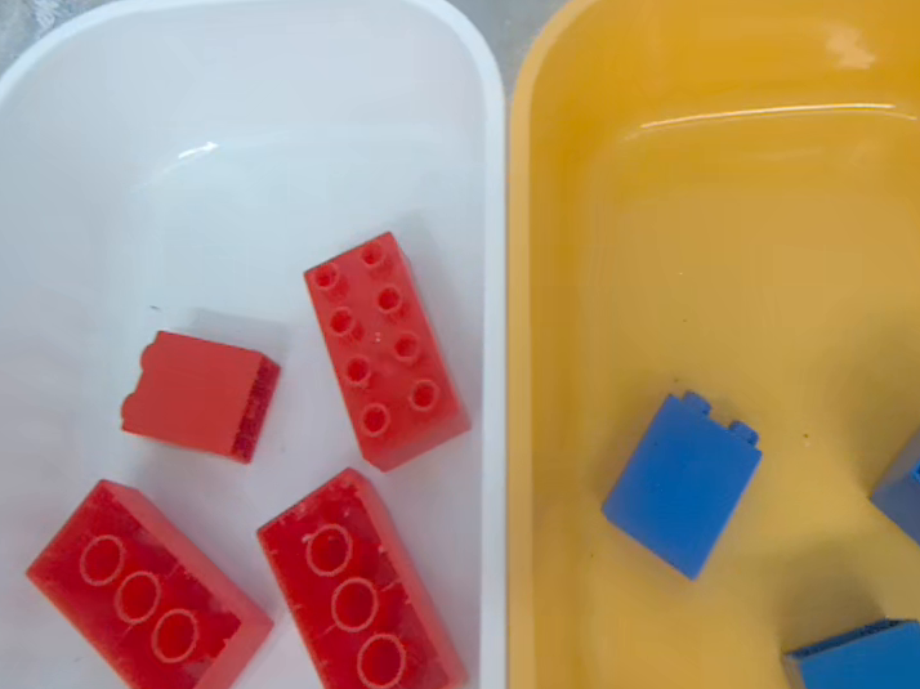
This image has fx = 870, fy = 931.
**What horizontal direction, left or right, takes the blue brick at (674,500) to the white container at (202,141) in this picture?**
Left

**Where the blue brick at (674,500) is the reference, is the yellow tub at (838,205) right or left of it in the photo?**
Right

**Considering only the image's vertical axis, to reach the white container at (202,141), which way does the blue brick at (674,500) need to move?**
Up

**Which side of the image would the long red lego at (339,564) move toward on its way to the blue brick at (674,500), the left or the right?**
Right

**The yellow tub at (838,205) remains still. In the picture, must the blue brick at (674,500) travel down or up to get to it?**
Up

